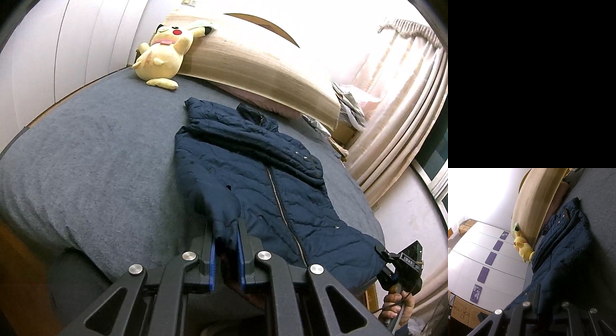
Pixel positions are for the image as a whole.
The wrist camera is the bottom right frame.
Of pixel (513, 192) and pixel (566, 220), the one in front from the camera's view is pixel (566, 220).
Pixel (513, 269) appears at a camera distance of 1.87 metres.
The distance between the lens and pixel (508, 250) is 2.15 metres.
